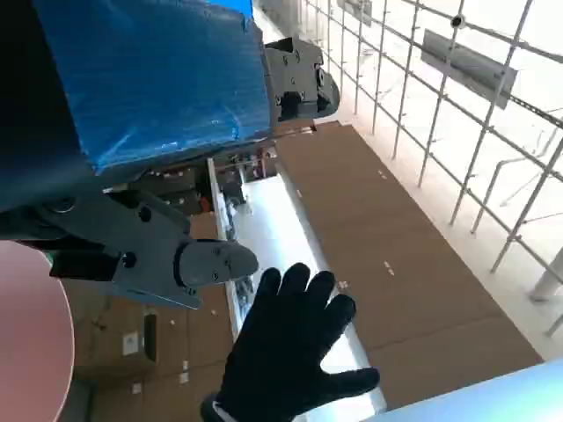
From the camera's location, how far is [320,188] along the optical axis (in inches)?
123.95

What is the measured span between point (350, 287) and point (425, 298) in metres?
0.490

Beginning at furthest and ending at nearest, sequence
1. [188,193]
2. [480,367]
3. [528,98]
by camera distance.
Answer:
[188,193] > [528,98] > [480,367]

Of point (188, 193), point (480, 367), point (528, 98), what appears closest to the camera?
point (480, 367)

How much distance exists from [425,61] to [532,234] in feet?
5.987

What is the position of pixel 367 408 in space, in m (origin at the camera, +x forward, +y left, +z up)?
(2.017, -0.511, -1.152)

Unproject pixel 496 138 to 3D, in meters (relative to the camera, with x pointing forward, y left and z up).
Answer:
(2.777, -1.754, 0.607)

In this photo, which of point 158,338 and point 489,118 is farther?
point 489,118

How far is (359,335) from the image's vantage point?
2.129m

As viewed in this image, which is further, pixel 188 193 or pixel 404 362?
pixel 188 193

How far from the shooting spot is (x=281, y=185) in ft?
11.587

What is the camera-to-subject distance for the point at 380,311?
2.229m

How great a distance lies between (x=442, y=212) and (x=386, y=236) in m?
0.905

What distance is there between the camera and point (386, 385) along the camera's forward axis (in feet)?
6.250

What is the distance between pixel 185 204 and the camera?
3.073 m

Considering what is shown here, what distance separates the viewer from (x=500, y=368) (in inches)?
75.91

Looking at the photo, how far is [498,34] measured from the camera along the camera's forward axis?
251.6 cm

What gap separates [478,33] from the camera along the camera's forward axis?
271.2cm

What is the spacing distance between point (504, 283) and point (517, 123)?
1.222 meters

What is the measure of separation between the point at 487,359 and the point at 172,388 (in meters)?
1.813

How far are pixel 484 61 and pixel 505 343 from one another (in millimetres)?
2055

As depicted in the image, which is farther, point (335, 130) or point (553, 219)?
point (335, 130)

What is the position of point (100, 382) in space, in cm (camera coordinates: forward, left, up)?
(193.4, 101.9, -96.2)
